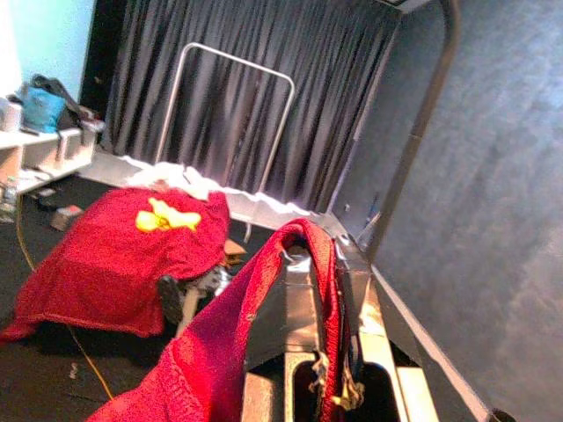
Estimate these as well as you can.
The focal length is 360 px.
* **point (133, 200) distance to camera (inches):** 58
* **estimated 3D distance, point (133, 200) to point (87, 258) (inches):** 14
* **camera-nearest of point (363, 366) and point (98, 305):** point (363, 366)
* **distance from camera to point (87, 258) (inches):** 46
* **point (59, 252) vs point (411, 405) farther:** point (59, 252)
* **line length point (98, 305) to point (411, 405) (inches):** 51
* **point (59, 252) to point (176, 363) straight line (inches):** 51
